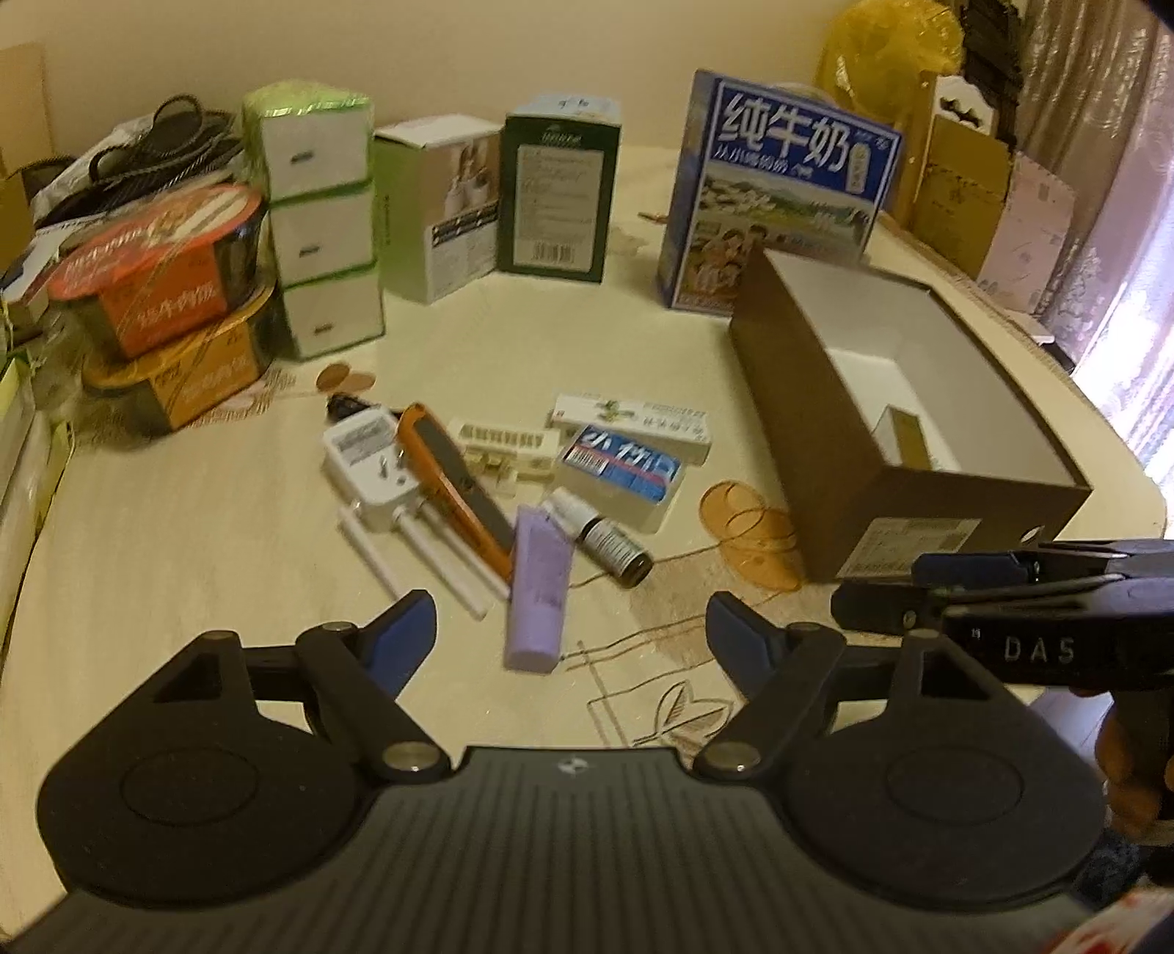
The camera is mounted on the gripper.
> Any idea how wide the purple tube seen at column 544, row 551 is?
approx. 3.3 centimetres
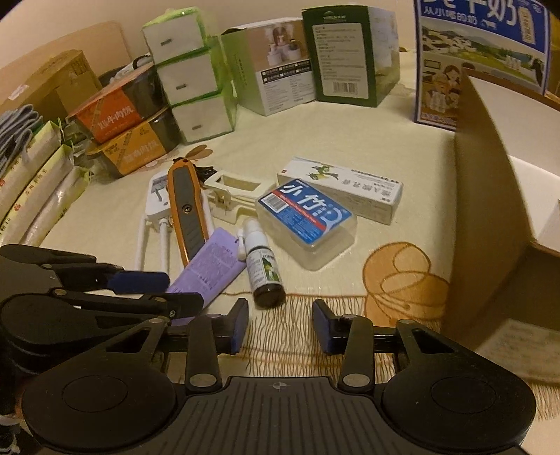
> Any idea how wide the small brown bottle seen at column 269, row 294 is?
approx. 2.3 centimetres
